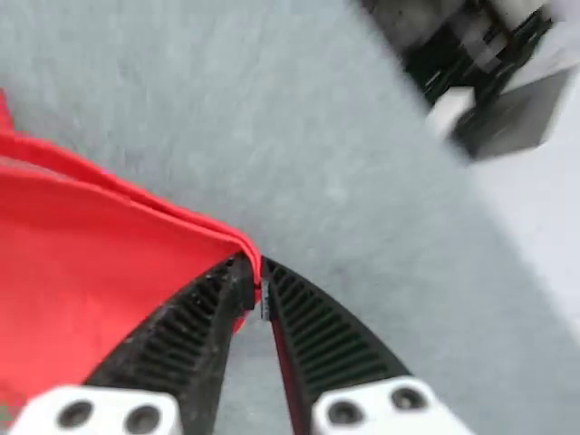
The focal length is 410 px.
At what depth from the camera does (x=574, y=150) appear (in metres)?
0.768

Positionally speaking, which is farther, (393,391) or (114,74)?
(114,74)

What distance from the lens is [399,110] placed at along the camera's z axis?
0.315 metres

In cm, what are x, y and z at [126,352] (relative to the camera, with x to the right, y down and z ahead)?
(-3.4, 3.1, 9.0)

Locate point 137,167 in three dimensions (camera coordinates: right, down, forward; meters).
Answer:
(-0.088, -0.027, 0.247)

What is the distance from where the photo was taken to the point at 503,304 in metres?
0.340

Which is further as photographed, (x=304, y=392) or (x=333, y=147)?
(x=333, y=147)

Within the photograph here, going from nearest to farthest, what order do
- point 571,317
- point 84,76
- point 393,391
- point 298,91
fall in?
point 393,391
point 84,76
point 298,91
point 571,317

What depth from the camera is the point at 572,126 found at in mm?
817

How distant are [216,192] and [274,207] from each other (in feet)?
0.129

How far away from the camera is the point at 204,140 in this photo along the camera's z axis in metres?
0.264

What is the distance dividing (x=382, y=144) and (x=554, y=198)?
0.571 m

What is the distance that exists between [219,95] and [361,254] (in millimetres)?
145

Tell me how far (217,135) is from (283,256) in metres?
0.090

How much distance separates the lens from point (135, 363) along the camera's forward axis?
3.43 inches

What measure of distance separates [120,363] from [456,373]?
0.300 metres

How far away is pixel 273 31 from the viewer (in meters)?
0.286

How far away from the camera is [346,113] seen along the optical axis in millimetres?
299

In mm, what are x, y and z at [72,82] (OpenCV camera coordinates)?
(-122, -75, 238)

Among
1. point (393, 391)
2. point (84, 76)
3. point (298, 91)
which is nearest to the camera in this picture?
point (393, 391)

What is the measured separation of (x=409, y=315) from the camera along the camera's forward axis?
30.2 cm

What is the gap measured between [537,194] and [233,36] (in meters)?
0.688

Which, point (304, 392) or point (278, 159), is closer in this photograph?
point (304, 392)
